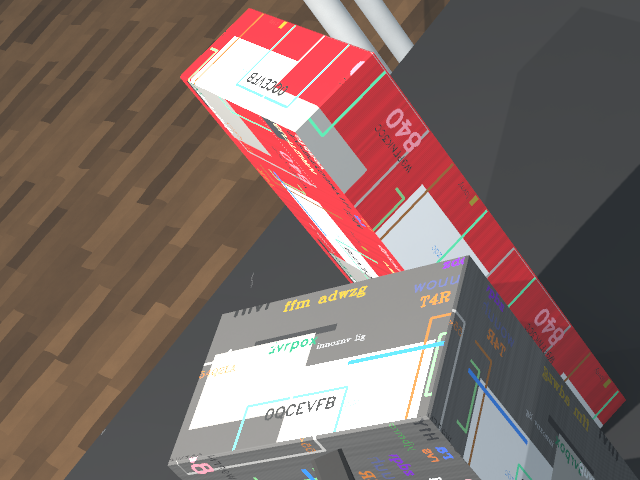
How far into the scene is the spot at (497, 317), counting from the camera? Answer: 47.7 cm
What depth would a depth sensor at the camera report for the box located at (372, 175)? Answer: 54.0 cm
Based on this photo, what's the distance between the spot at (476, 197) and the box located at (372, 175)? Answer: 4.5 cm
Work out how far the spot at (476, 197) is from the camera's viewpoint. Answer: 56.5 cm
What's the z-distance of the spot at (249, 108) from the camera? Answer: 54.7 cm
Depth estimate for the spot at (468, 190), please. Answer: 56.2 cm
Work out how far the spot at (555, 42) is from the camera's viewpoint. Answer: 82.8 cm
